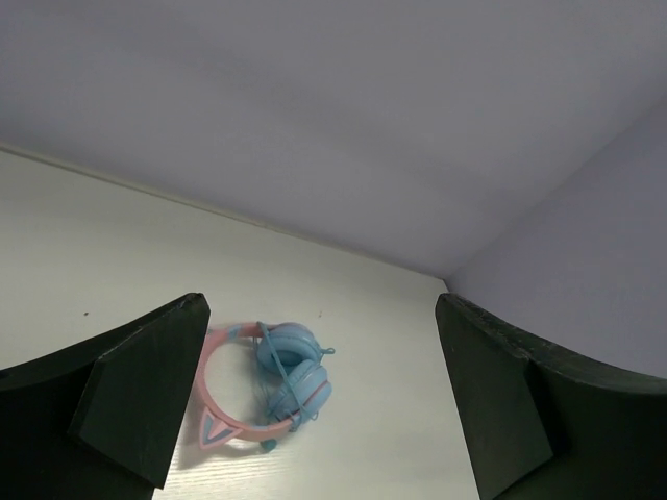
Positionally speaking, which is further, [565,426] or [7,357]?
[7,357]

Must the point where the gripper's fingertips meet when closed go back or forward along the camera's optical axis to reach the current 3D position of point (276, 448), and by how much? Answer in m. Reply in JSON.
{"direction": "forward", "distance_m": 0.373}

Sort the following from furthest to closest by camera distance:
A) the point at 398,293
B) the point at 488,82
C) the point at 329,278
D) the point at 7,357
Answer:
the point at 398,293, the point at 329,278, the point at 488,82, the point at 7,357

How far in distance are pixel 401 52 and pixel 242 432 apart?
57.6 centimetres

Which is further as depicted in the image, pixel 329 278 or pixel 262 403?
pixel 329 278

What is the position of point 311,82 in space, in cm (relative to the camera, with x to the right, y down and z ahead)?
(-3.9, -26.5, 62.2)

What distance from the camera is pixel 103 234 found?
22.73 inches

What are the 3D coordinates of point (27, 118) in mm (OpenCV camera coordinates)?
(-435, -194, 568)

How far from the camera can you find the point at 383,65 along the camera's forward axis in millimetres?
625

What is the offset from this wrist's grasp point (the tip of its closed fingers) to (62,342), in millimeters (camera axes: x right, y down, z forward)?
(-305, 81, 307)

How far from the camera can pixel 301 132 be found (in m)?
0.687

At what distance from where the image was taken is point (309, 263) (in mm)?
808

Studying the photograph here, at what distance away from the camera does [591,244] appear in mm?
832

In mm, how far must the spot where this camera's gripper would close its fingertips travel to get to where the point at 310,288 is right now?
614

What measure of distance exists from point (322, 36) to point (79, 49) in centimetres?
31.9

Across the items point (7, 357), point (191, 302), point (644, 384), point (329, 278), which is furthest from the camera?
point (329, 278)

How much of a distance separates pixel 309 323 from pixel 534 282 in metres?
0.540

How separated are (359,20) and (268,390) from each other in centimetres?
53.3

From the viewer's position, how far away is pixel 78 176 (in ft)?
2.029

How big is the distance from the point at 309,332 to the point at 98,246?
1.037 ft

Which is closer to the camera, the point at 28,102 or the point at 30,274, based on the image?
the point at 30,274

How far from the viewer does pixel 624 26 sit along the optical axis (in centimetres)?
66.1

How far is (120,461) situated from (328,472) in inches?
20.30

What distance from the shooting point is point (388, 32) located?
58.9 cm

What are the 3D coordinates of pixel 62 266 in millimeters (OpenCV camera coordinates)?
(-348, 13, 513)

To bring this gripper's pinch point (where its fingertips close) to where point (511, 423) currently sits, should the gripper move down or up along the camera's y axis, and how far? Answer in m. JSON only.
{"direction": "down", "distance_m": 0.020}

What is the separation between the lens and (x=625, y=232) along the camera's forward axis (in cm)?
78.5
